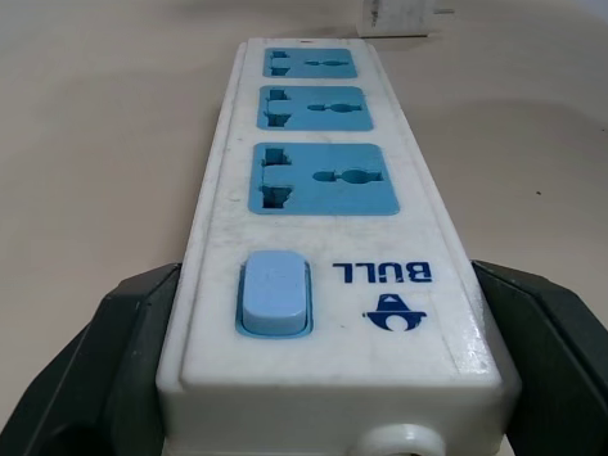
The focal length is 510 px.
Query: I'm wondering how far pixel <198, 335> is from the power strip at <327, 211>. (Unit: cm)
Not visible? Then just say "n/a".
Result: 4.4
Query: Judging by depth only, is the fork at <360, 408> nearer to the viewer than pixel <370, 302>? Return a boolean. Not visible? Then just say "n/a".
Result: n/a
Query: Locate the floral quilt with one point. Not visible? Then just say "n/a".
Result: n/a
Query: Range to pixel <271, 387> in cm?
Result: 7.6
